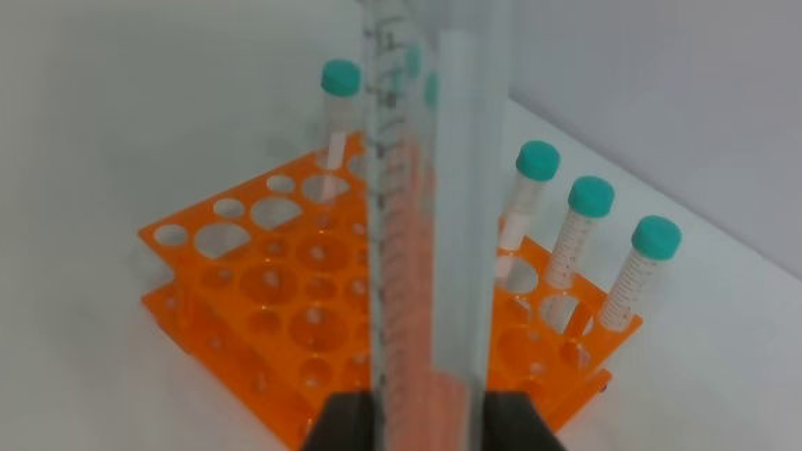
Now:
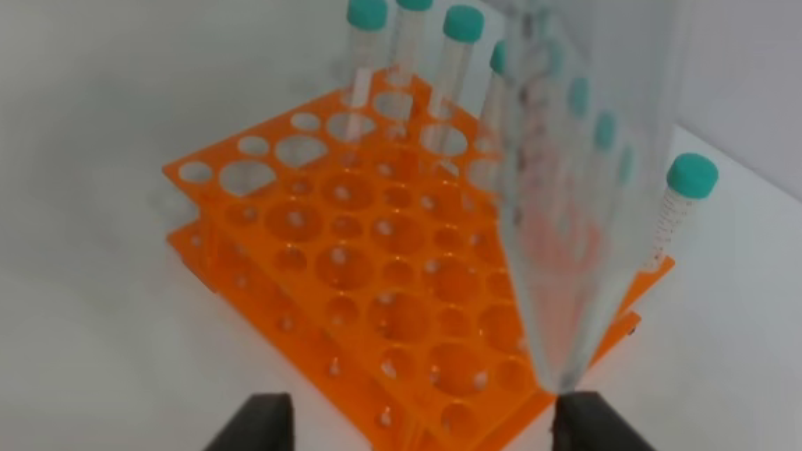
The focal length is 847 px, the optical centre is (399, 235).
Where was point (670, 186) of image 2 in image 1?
[635, 247]
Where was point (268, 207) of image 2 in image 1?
[243, 269]
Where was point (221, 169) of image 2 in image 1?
[196, 231]
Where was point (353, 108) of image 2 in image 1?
[328, 170]
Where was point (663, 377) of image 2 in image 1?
[634, 435]
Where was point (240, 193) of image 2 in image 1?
[215, 255]
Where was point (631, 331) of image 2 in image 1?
[602, 389]
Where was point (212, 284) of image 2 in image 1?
[186, 345]
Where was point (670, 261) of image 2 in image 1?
[638, 320]
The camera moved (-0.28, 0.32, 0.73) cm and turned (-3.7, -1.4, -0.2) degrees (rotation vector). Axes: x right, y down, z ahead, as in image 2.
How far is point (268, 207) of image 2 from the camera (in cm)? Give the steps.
Same point in image 1: (243, 269)
Lens distortion: small
Without the rotation = (243, 269) rotated by (3.7, 1.4, 0.2) degrees = (264, 214)
Parallax in y = 214 - 207 = 7 px, too small to triangulate
Depth ≈ 41.1 cm
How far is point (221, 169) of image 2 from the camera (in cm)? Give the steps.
Same point in image 1: (196, 231)
Lens distortion: small
Without the rotation = (196, 231) rotated by (3.7, 1.4, 0.2) degrees = (217, 176)
Parallax in y = 176 - 169 = 7 px, too small to triangulate
Depth ≈ 42.5 cm
